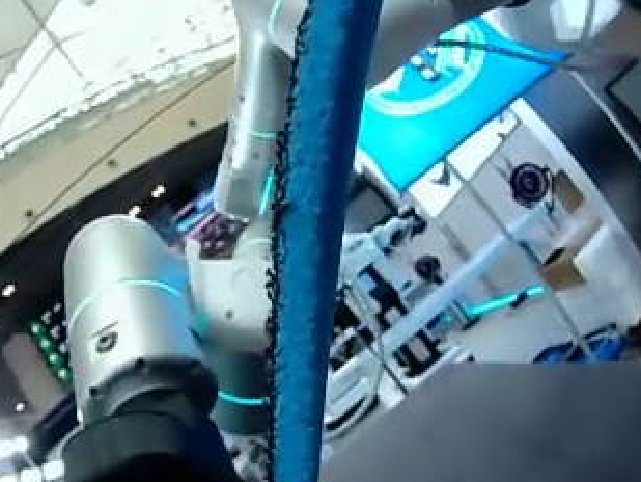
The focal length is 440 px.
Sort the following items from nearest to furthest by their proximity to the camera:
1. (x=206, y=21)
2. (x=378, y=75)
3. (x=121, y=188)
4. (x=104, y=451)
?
(x=104, y=451)
(x=378, y=75)
(x=206, y=21)
(x=121, y=188)

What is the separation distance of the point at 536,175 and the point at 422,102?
1775 mm

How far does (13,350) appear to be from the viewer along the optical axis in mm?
5532

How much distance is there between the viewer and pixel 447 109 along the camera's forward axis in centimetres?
137.6

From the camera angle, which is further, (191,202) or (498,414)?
(191,202)

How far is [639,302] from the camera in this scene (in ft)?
5.139

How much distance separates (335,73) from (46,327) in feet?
23.721

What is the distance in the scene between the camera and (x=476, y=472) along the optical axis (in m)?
0.406

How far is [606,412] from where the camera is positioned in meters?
0.319

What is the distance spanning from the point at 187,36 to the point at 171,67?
0.508 m

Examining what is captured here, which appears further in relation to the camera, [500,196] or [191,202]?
[191,202]

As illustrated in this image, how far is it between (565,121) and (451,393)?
1.406 meters

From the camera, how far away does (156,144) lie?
5783 mm

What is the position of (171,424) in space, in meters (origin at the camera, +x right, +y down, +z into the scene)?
(-0.065, 0.078, 0.170)

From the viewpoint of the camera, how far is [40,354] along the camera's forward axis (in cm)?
563.5

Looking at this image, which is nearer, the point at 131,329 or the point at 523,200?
the point at 131,329

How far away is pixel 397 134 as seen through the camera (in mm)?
1403

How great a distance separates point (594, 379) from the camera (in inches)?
15.36

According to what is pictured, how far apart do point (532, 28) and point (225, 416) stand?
0.578m

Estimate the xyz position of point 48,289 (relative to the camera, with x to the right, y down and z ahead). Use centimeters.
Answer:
(-427.9, 60.5, 596.8)

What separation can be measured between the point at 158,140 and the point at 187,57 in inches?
49.25

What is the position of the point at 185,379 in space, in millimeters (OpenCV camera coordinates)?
(-81, 81, 244)

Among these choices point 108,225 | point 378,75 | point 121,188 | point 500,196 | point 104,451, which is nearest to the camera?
point 104,451
